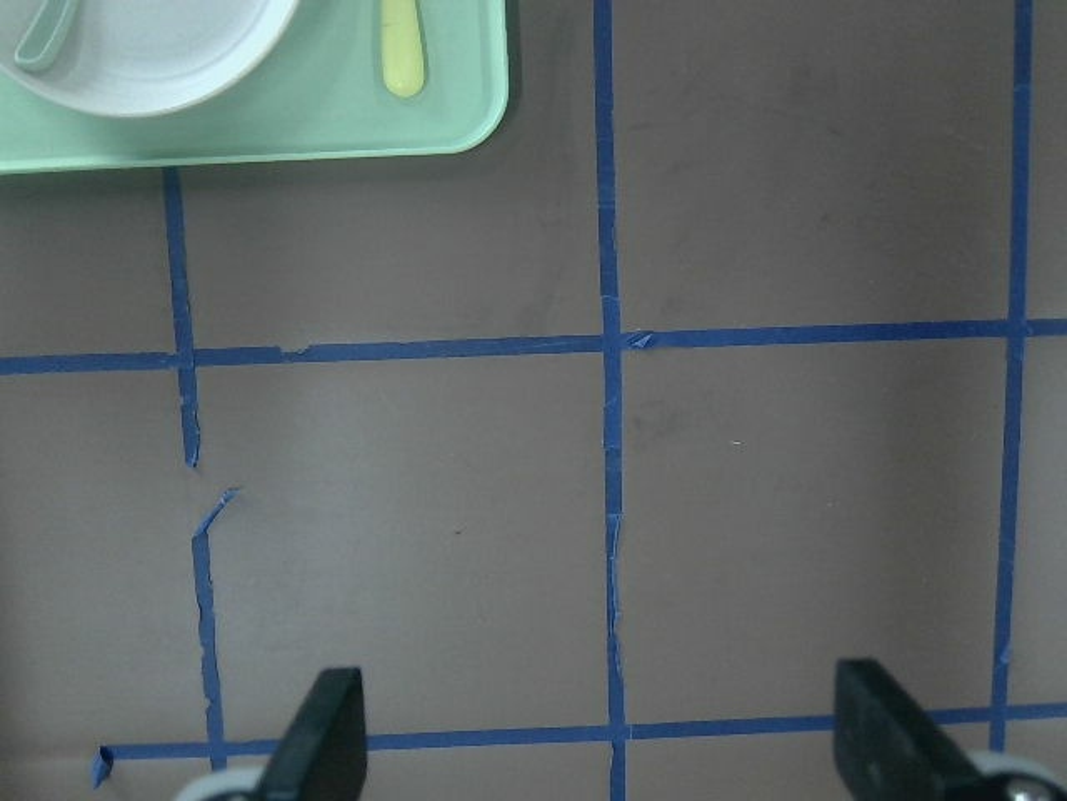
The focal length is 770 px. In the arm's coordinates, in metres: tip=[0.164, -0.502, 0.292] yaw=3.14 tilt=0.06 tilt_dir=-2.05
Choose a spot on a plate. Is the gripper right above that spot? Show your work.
Plate: pixel (135, 57)
Where the gripper would land: (548, 474)
Offset right in the picture ≈ -0.218 m
Offset up in the picture ≈ 0.239 m
Picture right, in the arm's axes = (cos(yaw), sin(yaw)) = (cos(3.14), sin(3.14)) = (-1.000, 0.002)
Picture up, in the arm's axes = (-sin(yaw), cos(yaw)) = (-0.002, -1.000)
Move = offset right · picture right + offset up · picture up = -0.218 · (-1.000, 0.002) + 0.239 · (-0.002, -1.000) = (0.218, -0.239) m
Goal = tip + move = (0.164, -0.502) + (0.218, -0.239) = (0.382, -0.741) m
Distance to move = √(0.218² + (-0.239)²) = 0.323 m
Lined up (within 0.02 m)? 0.323 ≥ 0.02, so no
